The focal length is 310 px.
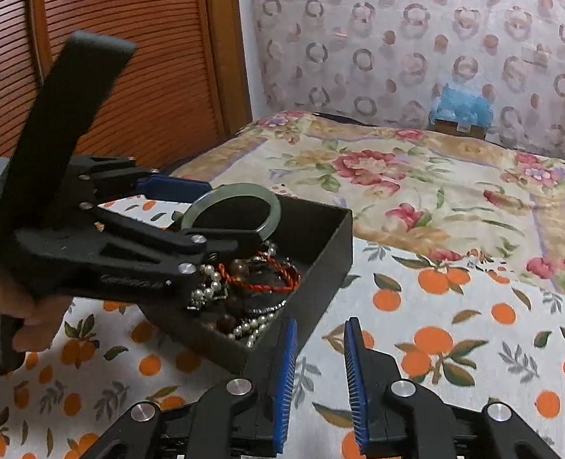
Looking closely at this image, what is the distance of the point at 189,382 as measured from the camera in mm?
191

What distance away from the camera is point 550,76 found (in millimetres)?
1125

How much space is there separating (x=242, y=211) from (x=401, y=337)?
15.4cm

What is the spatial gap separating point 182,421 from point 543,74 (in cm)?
206.0

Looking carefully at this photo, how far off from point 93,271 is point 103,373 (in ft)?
0.49

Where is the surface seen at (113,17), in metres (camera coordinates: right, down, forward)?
(-0.570, -0.688, 0.737)

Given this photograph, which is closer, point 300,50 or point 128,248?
point 128,248

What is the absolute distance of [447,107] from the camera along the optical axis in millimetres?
1591

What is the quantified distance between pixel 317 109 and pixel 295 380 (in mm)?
2147

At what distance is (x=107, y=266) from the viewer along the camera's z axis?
0.11 m

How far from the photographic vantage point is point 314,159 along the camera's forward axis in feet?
3.65

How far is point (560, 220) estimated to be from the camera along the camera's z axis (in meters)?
0.67

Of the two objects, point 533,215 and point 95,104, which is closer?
point 95,104

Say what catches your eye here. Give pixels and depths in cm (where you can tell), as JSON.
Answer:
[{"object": "wooden wardrobe", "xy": [63, 30]}, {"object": "bangle", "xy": [274, 210]}, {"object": "box", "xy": [322, 248]}, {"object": "orange-print cloth", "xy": [475, 365], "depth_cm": 16.3}]

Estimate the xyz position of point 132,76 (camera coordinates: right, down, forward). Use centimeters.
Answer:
(-52.5, -52.3, 89.9)

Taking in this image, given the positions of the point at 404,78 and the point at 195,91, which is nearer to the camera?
the point at 195,91

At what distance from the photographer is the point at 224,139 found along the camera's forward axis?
1344mm

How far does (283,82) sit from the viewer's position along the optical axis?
2.10 metres
